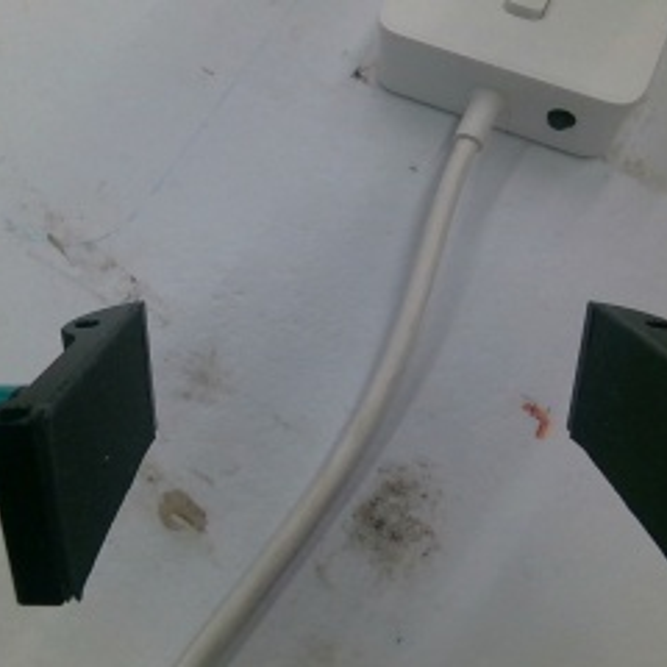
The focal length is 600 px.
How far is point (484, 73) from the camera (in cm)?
18.5
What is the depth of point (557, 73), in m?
0.177
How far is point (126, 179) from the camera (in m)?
0.214
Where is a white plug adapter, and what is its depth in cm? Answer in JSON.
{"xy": [565, 54], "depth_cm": 17.9}
